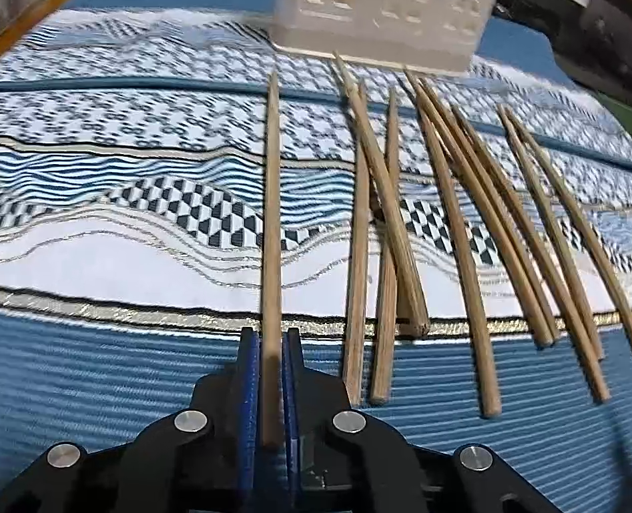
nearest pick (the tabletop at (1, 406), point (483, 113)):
The tabletop at (1, 406)
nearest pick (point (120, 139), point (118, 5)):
Point (120, 139)
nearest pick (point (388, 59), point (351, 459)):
Point (351, 459)
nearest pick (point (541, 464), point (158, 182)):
Point (541, 464)
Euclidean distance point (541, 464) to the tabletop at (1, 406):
209 millimeters
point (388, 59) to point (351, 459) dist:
329 millimeters
